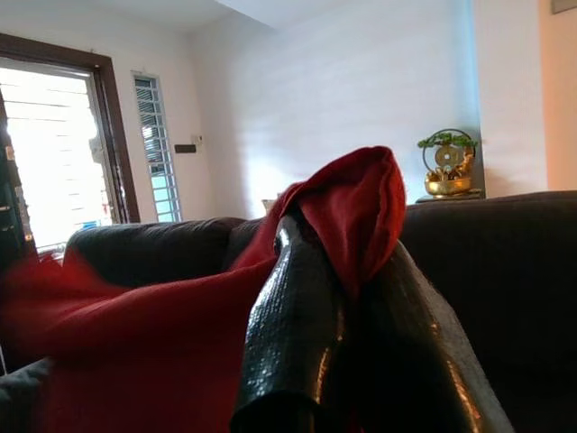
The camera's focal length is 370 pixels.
Give me the depth of the spot at 392,257. Report lengths in cm. Number only. Answer: 6.3
Compute the depth of the spot at 169,251 in camera coordinates. Report lengths in cm. Number only. Answer: 85.0
The spot at 169,251 to the spot at 320,172, how far in cm? Number only. Answer: 81.4
For this image, determine the depth of the spot at 320,172. Report lengths in cm. Number only. Answer: 9.4
Kindly provide the distance between the spot at 364,215 and the spot at 392,257. Report lengths in cm. Number only. Answer: 1.0
Depth to the spot at 217,238, please. Report lengths in cm. Number only. Answer: 81.4
How far from the spot at 217,238 is the spot at 139,232 in cm? Number only. Answer: 26.8
